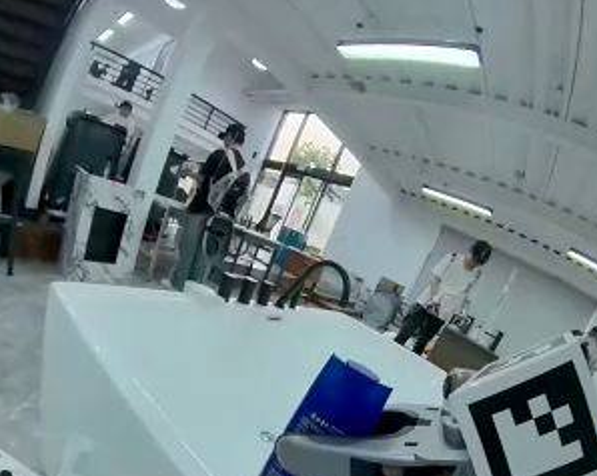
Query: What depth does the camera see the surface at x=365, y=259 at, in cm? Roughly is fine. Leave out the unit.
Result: 559
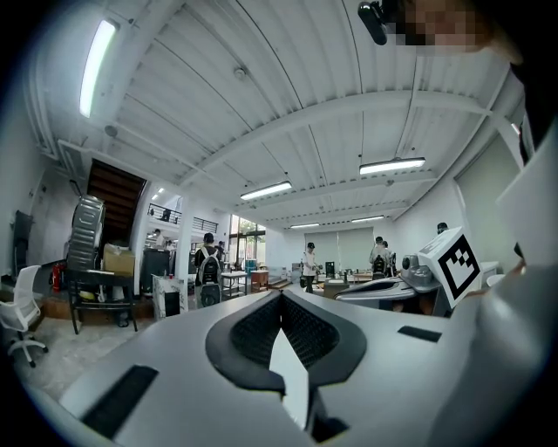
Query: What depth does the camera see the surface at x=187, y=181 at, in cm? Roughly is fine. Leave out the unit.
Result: 234
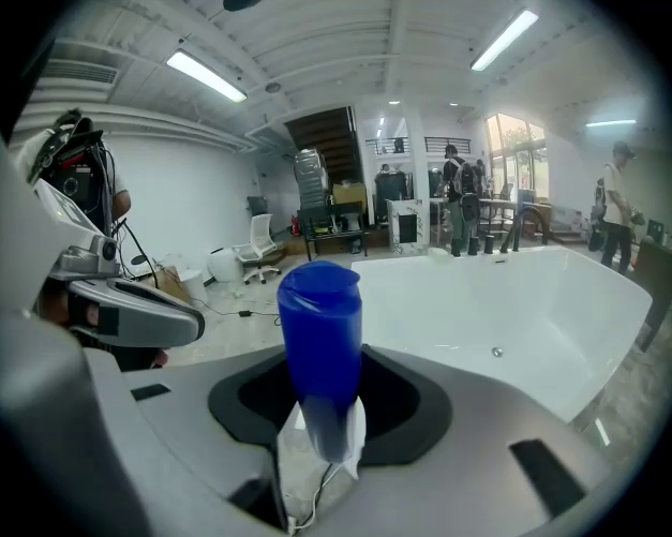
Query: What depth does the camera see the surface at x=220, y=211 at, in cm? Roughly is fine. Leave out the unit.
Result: 270
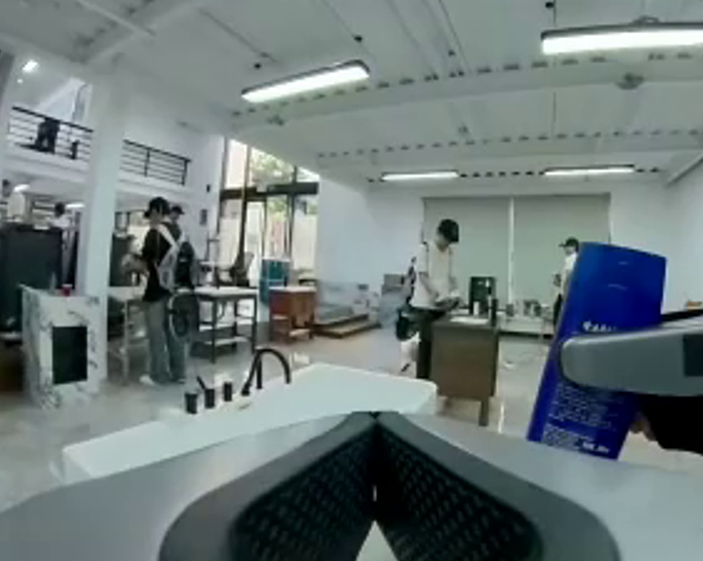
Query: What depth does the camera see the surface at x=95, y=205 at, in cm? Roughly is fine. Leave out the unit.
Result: 288
